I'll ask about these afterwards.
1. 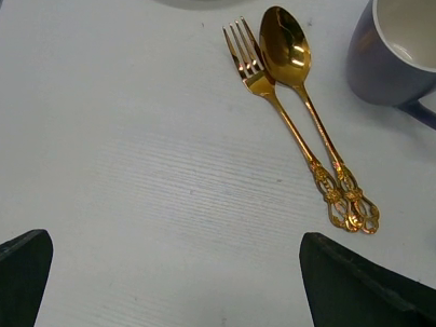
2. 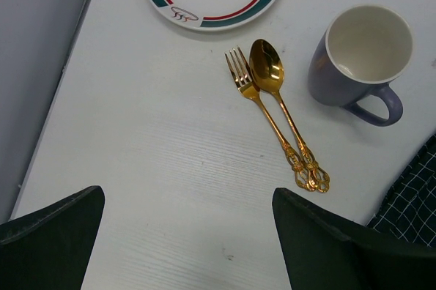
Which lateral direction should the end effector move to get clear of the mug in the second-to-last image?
left
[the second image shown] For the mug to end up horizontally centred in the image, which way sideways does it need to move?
left
